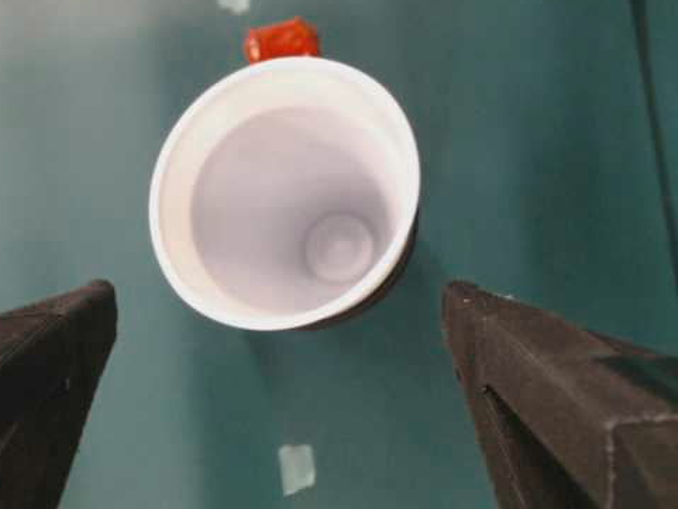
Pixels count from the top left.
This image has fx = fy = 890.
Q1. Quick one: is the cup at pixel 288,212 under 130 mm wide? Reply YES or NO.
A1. YES

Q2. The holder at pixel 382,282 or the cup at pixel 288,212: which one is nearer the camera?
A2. the holder

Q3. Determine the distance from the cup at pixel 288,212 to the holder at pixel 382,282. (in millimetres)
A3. 66 mm

